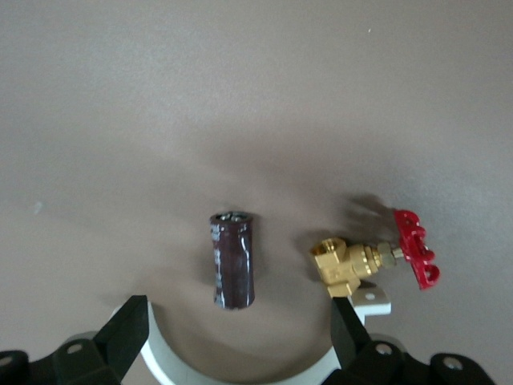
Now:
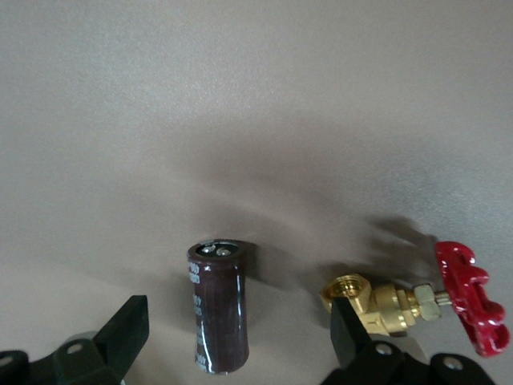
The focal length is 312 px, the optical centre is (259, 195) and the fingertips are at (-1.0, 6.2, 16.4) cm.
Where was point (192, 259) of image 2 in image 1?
[213, 223]
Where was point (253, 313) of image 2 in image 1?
[258, 268]
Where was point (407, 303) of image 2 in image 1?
[372, 256]
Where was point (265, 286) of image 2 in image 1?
[267, 247]
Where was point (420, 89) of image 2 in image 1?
[382, 98]
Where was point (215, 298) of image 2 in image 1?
[230, 251]
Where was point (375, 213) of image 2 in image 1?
[350, 191]
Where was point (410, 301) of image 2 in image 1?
[374, 255]
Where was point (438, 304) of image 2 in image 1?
[394, 256]
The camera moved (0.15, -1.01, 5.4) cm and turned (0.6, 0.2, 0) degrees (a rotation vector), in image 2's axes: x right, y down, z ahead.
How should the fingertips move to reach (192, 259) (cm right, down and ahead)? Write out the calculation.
In image 1: (213, 223)
Lens distortion: small
Corrected for the turn = (213, 223) rotated by (-0.6, -0.2, 0) degrees = (212, 226)
Parallax in y = 226 - 259 = -33 px
Pixels from centre = 226 - 195 = 31 px
Depth = (focal length * move down - pixels from centre * move ahead) / parallax = (312 * (-1.01) - 31 * 5.4) / (-33) = (-315.12 - 167.4) / (-33) = -482.52 / (-33) = 14.6 cm
Right of the camera = (x - centre x) * depth / focal length = (192 - 259) * 14.6 / 312 = -3.1 cm
Down from the camera = (y - centre y) * depth / focal length = (259 - 195) * 14.6 / 312 = 3.0 cm
From the fingertips = (right, down, depth) - fingertips = (-3.1, 3.0, 14.6) - (-1.0, 6.2, 16.4) = (-2.1, -3.2, -1.8) cm
Is that point where the fingertips would close? no
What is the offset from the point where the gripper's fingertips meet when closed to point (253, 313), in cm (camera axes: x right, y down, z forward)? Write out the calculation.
In image 1: (258, 268)
Lens distortion: small
Corrected for the turn = (258, 268) rotated by (-0.6, -0.2, 0) degrees = (257, 271)
Parallax in y = 271 - 313 = -42 px
Pixels from centre = 271 - 195 = 76 px
Depth = (focal length * move down - pixels from centre * move ahead) / parallax = (312 * (-1.01) - 76 * 5.4) / (-42) = (-315.12 - 410.4) / (-42) = -725.52 / (-42) = 17.3 cm
Right of the camera = (x - centre x) * depth / focal length = (253 - 259) * 17.3 / 312 = -0.3 cm
Down from the camera = (y - centre y) * depth / focal length = (313 - 195) * 17.3 / 312 = 6.5 cm
From the fingertips = (right, down, depth) - fingertips = (-0.3, 6.5, 17.3) - (-1.0, 6.2, 16.4) = (0.7, 0.3, 0.9) cm
Is that point where the fingertips would close? maybe
